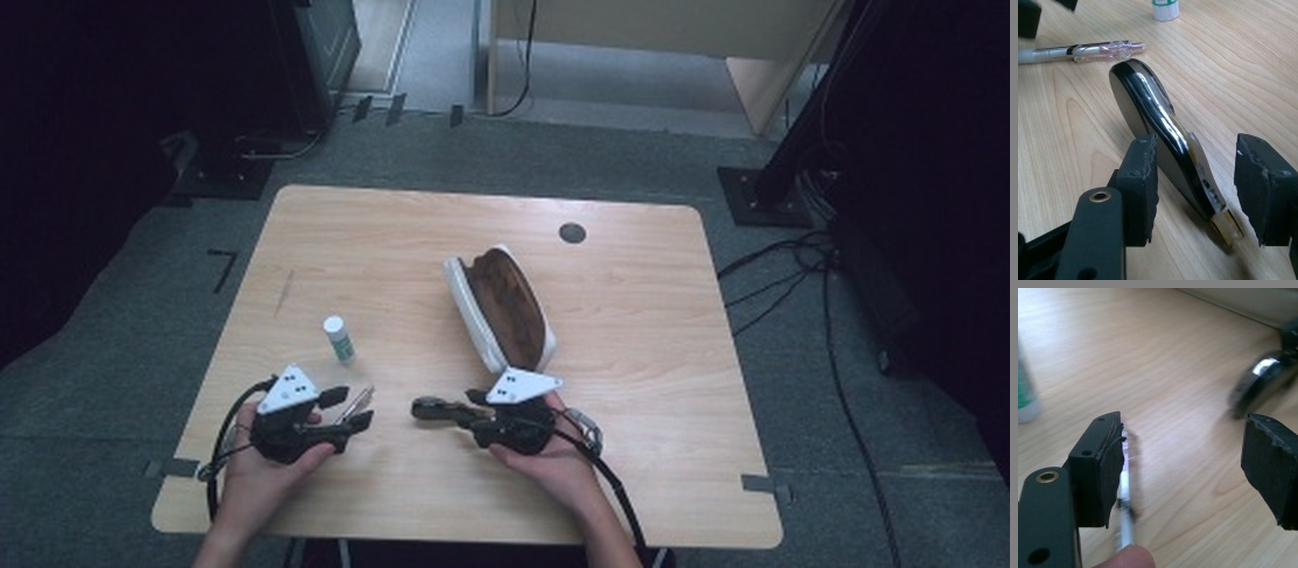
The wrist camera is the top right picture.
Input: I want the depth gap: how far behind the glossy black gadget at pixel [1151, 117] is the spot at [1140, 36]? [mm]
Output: 120 millimetres.
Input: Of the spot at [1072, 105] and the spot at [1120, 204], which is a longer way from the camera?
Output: The spot at [1072, 105].
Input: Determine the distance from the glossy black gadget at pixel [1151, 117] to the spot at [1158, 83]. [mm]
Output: 15 millimetres.
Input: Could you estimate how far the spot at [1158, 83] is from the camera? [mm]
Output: 107 millimetres.
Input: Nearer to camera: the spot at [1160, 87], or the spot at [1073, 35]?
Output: The spot at [1160, 87].
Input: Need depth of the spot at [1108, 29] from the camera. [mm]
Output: 251 millimetres.
